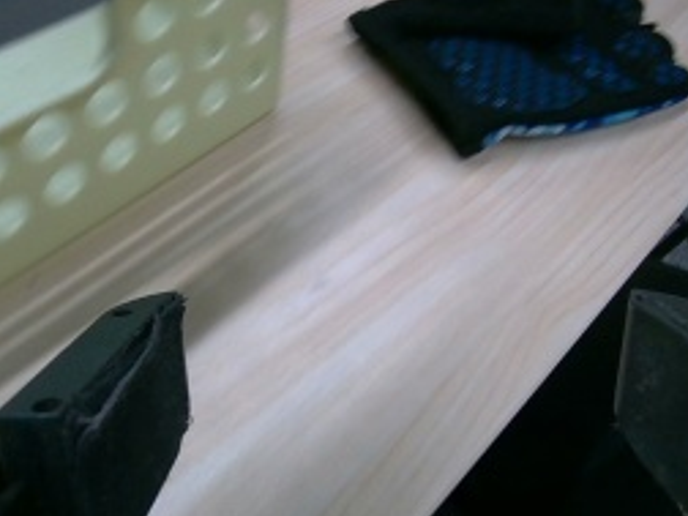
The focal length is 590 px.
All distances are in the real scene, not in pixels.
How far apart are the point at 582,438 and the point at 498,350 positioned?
128 mm

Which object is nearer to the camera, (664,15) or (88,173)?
(88,173)

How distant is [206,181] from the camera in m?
0.17

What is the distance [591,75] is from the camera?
0.21 m

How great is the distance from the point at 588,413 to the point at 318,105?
175 mm

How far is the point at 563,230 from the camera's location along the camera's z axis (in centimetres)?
17.9

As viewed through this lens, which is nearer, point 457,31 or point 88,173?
point 88,173

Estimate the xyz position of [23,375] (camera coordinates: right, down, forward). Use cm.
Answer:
(-7.2, 2.6, 13.2)

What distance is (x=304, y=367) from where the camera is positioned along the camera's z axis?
0.466 feet

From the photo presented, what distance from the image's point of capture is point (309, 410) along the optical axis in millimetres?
136

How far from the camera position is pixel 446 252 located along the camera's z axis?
168 millimetres

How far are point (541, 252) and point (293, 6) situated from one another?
0.13 meters

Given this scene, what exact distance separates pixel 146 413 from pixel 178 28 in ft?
0.29

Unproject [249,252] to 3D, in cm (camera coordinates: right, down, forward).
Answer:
(-2.5, -0.1, 16.0)

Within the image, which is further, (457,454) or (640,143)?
(640,143)

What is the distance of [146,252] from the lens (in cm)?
15.5

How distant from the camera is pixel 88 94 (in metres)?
0.12
